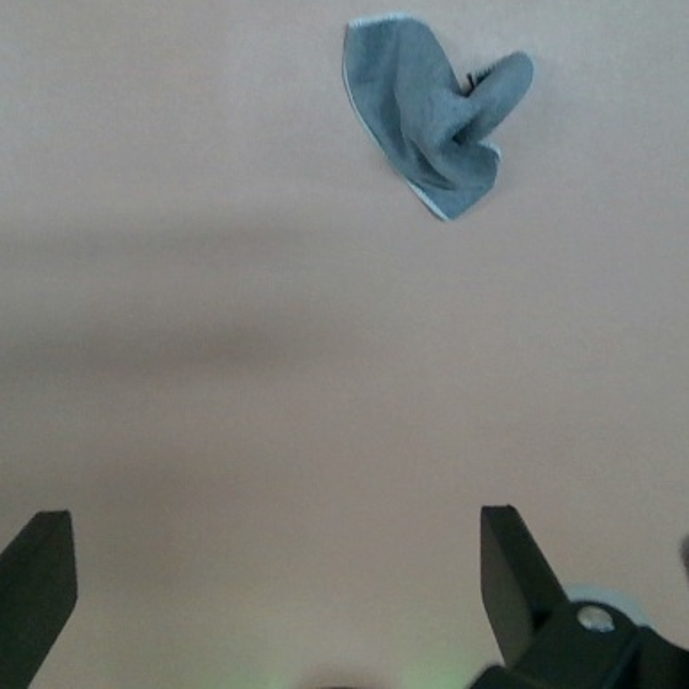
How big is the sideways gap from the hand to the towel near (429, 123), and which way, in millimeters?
Something like 91 millimeters right.
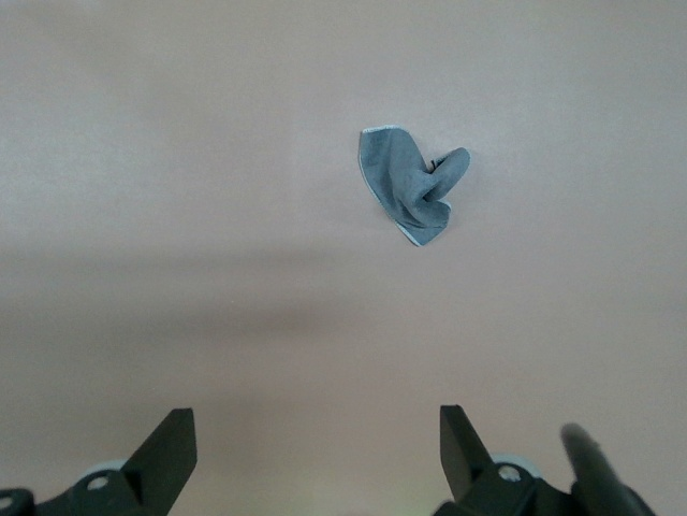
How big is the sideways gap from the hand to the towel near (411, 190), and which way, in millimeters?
Something like 96 millimeters right.
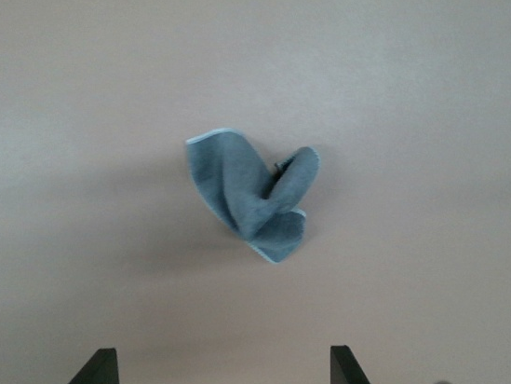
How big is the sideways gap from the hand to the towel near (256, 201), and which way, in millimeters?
Something like 20 millimeters right.
